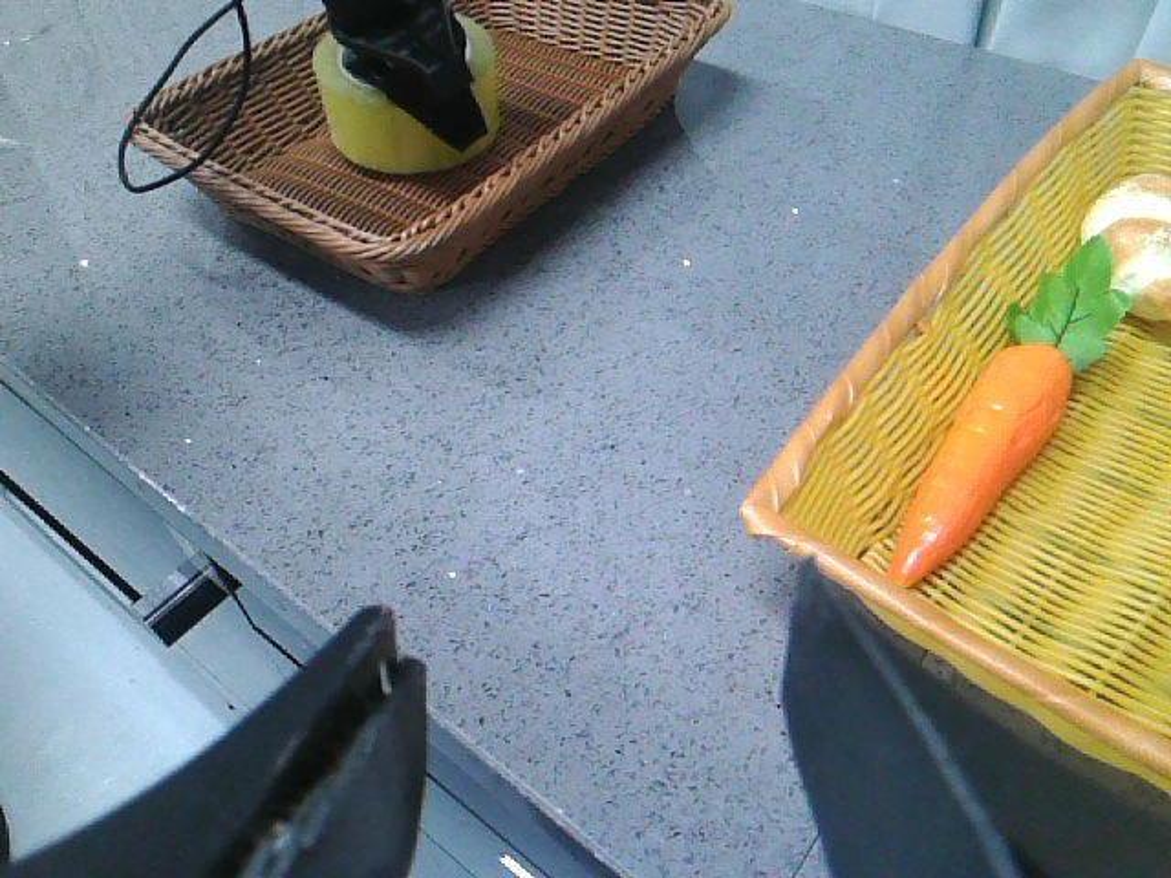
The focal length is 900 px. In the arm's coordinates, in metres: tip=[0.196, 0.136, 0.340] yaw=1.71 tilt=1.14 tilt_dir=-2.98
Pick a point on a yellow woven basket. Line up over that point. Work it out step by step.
Yellow woven basket: at (1051, 608)
Going straight down, the gripper lands: below the picture
Error right in the picture ≈ 0.171 m
Error up in the picture ≈ 0.141 m
Picture right, in the arm's axes = (cos(yaw), sin(yaw)) = (cos(1.71), sin(1.71)) = (-0.139, 0.990)
Picture up, in the arm's axes = (-sin(yaw), cos(yaw)) = (-0.990, -0.139)
Move = error right × picture right + error up × picture up = 0.171 × (-0.139, 0.990) + 0.141 × (-0.990, -0.139) = (-0.163, 0.150) m
Goal = tip + move = (0.196, 0.136) + (-0.163, 0.150) = (0.033, 0.286) m
Distance to move = √((-0.163)² + 0.150²) = 0.222 m
Lined up before moving (within 0.02 m)? 0.222 ≥ 0.02, so no
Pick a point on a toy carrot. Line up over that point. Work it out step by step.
Toy carrot: at (1010, 412)
Going straight down, the gripper lands: below the picture
Error right in the picture ≈ 0.169 m
Error up in the picture ≈ 0.215 m
Picture right, in the arm's axes = (cos(yaw), sin(yaw)) = (cos(1.71), sin(1.71)) = (-0.139, 0.990)
Picture up, in the arm's axes = (-sin(yaw), cos(yaw)) = (-0.990, -0.139)
Move = error right × picture right + error up × picture up = 0.169 × (-0.139, 0.990) + 0.215 × (-0.990, -0.139) = (-0.236, 0.137) m
Goal = tip + move = (0.196, 0.136) + (-0.236, 0.137) = (-0.040, 0.273) m
Distance to move = √((-0.236)² + 0.137²) = 0.273 m
Lined up before moving (within 0.02 m)? 0.273 ≥ 0.02, so no
